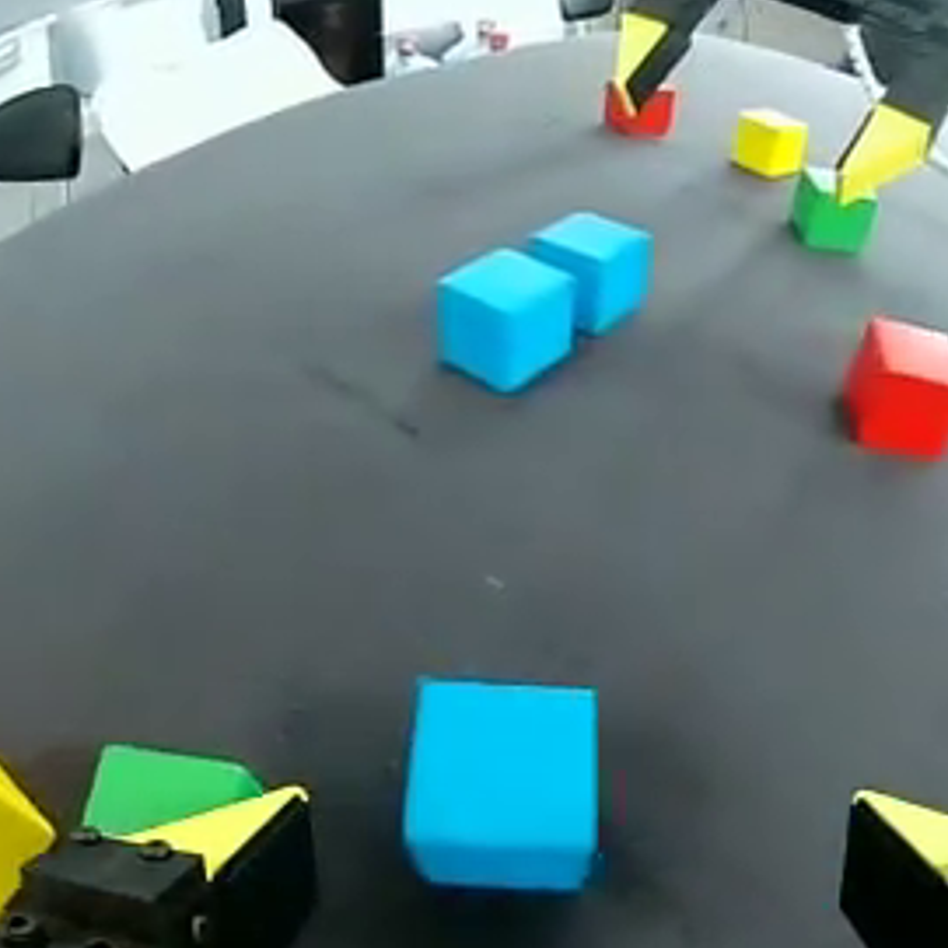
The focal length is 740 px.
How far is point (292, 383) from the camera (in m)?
0.224
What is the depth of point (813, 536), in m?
0.193
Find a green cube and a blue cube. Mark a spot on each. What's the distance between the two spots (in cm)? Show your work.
Green cube: at (141, 788), depth: about 10.5 cm
Blue cube: at (498, 799), depth: about 11.2 cm
Offset in the image plane: about 6.2 cm
Depth offset = 11.2 - 10.5 = 0.7 cm
Total distance = sqrt(offset in the image plane^2 + depth offset^2) = sqrt(6.2^2 + 0.7^2) = 6.2 cm
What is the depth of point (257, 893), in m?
0.083
